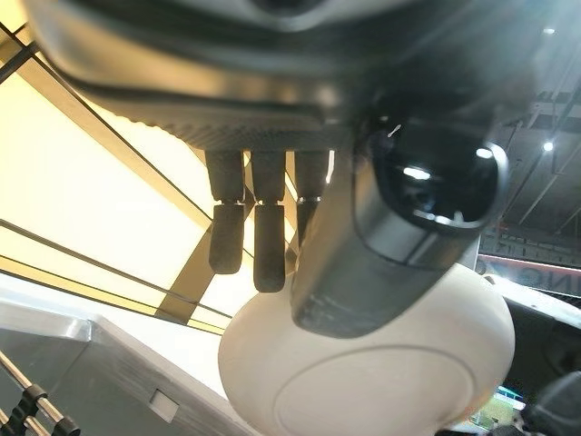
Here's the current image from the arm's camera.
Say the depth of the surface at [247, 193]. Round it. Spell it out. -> Fourteen centimetres
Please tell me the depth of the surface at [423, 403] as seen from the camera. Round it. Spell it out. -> Fifteen centimetres
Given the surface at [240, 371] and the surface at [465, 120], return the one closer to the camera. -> The surface at [465, 120]
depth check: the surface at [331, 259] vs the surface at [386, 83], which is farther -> The surface at [331, 259]
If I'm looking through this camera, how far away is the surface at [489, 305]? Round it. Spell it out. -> Twelve centimetres
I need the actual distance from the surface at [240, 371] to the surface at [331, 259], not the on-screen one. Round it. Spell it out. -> Ten centimetres
